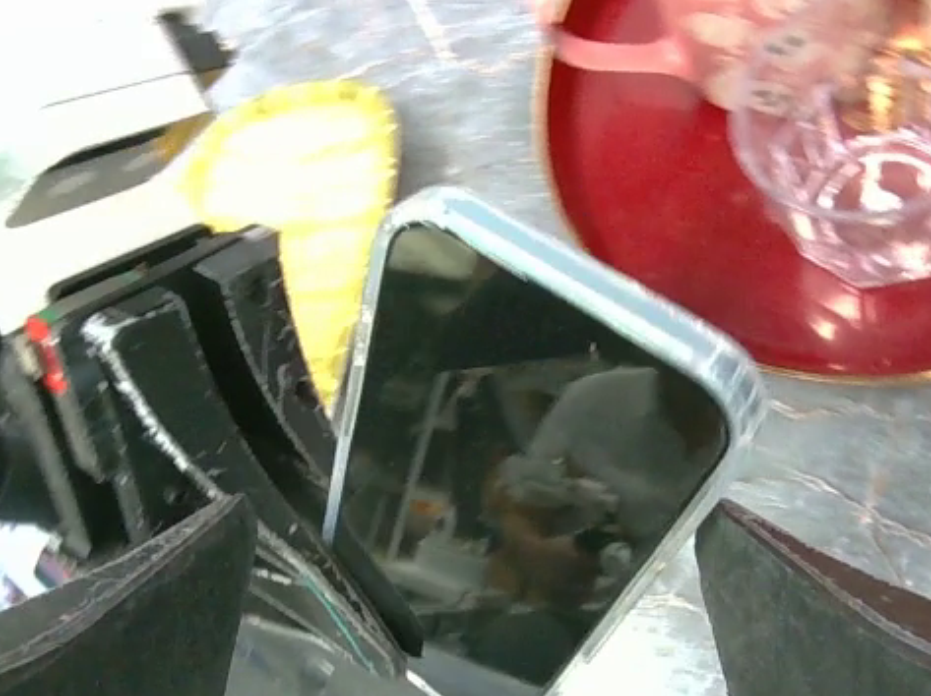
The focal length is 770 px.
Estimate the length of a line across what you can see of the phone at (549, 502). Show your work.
True span ≈ 7.6 cm
Opposite edges: (345, 381), (660, 568)
Span in the image = √((660 − 345)² + (568 − 381)²) = 366 px
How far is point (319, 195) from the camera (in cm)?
46.2
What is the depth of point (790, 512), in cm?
31.0
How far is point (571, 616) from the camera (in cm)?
17.2
